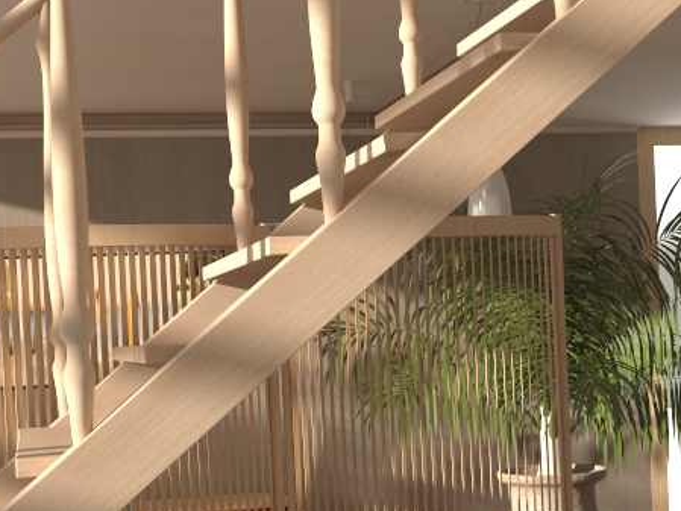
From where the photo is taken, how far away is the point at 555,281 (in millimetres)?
3509

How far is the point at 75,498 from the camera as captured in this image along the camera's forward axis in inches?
81.2

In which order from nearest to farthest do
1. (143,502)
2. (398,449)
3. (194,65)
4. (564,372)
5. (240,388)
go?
(240,388) → (143,502) → (564,372) → (194,65) → (398,449)

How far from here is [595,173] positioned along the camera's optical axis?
7.20 metres

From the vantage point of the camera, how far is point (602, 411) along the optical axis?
5.59 m

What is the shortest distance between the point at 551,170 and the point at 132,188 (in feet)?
7.20

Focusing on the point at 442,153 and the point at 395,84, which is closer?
the point at 442,153

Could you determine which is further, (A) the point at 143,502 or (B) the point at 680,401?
(B) the point at 680,401

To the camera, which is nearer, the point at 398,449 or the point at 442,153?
the point at 442,153

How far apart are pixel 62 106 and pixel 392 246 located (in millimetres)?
563

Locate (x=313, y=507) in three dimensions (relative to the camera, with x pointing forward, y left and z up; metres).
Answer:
(6.74, 0.14, -1.27)

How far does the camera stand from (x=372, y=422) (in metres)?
3.33

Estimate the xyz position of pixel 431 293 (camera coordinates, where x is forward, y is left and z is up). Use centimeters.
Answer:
(695, -47, -20)

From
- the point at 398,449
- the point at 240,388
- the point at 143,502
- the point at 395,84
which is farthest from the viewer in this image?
the point at 398,449

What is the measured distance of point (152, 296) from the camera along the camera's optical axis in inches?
127

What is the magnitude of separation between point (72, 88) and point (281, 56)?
338 centimetres

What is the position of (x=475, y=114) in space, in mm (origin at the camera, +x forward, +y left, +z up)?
(2250, -224, 232)

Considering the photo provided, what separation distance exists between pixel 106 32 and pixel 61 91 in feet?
9.44

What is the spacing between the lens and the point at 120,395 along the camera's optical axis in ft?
9.85

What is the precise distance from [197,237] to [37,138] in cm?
350

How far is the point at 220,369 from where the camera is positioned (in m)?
2.13

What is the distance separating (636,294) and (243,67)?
290 centimetres

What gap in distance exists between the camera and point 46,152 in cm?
302
